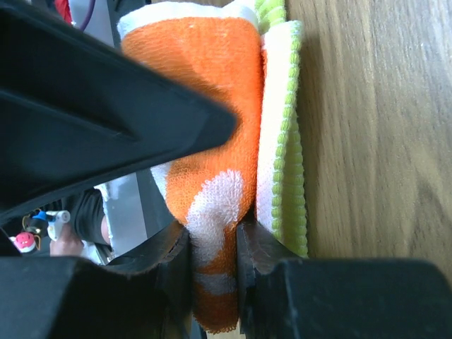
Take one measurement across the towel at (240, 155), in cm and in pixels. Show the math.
Physical span: about 6.0 cm
Opposite edges: (153, 176), (299, 141)
Span in pixels = sqrt((299 - 153)^2 + (176 - 141)^2) = 150 px
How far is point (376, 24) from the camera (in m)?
0.078
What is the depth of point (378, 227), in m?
0.088
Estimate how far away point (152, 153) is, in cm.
9.7
